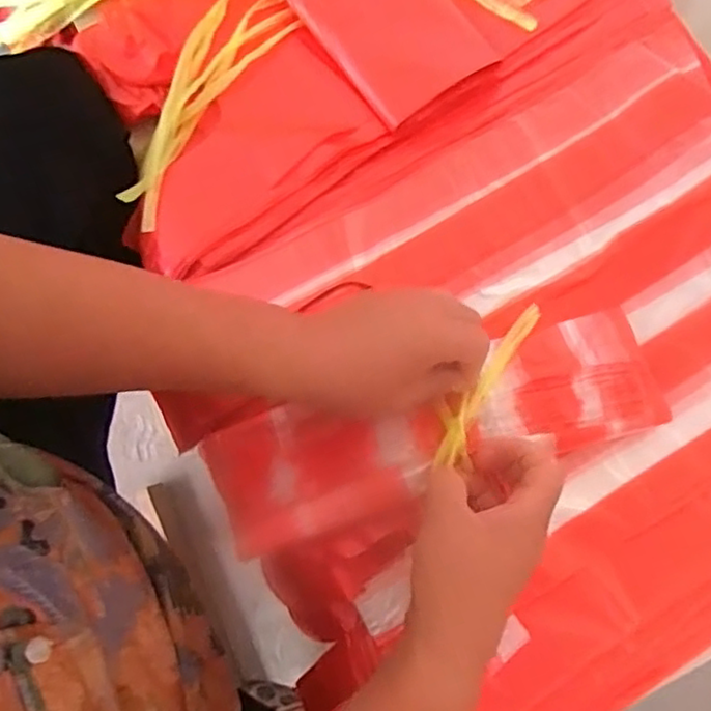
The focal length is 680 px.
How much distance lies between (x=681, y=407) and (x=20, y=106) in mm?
546

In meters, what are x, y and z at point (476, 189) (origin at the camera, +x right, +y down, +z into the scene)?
(0.094, -0.130, 0.529)

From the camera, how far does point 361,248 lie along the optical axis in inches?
20.11

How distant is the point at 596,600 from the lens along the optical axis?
460 millimetres

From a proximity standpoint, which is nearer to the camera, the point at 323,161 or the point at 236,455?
the point at 236,455

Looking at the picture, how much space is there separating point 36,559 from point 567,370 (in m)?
0.34

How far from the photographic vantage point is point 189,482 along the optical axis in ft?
3.02

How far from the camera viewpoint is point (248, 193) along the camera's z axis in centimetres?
52.6

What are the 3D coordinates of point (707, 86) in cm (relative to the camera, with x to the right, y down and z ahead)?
(27.0, -20.6, 51.9)

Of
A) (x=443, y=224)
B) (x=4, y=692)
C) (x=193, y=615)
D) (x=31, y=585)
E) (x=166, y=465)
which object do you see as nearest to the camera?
(x=4, y=692)

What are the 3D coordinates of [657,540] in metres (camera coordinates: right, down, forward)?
(0.209, 0.128, 0.469)

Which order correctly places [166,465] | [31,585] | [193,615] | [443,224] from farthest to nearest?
1. [166,465]
2. [443,224]
3. [193,615]
4. [31,585]

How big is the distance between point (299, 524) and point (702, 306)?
0.34m

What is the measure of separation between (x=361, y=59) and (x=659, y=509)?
16.25 inches

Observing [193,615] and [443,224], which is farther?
[443,224]

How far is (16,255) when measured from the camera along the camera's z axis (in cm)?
36.7

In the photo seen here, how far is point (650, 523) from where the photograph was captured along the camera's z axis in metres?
0.47

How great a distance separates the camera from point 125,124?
54.8 centimetres

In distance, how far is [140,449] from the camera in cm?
92.9

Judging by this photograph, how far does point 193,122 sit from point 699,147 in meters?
0.39

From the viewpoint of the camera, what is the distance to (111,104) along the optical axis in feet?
1.78

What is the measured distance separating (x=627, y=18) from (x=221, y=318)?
449mm

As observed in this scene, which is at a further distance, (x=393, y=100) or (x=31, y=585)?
(x=393, y=100)
